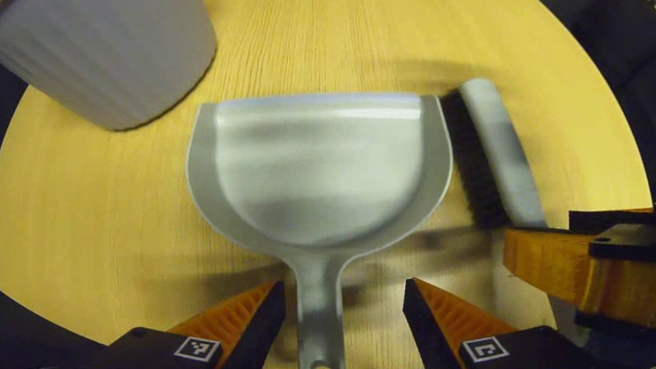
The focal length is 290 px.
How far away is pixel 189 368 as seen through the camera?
6.1 cm

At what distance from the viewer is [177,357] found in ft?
0.213

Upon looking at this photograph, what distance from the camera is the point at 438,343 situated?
0.089 m

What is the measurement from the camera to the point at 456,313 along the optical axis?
0.333ft

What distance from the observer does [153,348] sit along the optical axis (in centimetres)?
6.7

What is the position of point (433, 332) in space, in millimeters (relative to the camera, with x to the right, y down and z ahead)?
(44, 72, 97)

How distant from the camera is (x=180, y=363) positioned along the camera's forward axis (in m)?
0.062

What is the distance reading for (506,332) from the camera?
3.14 inches

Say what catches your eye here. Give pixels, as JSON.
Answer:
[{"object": "dustpan", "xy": [319, 167]}, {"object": "tabletop", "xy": [94, 221]}, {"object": "bin", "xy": [107, 27]}]

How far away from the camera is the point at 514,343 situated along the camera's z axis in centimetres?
6.5
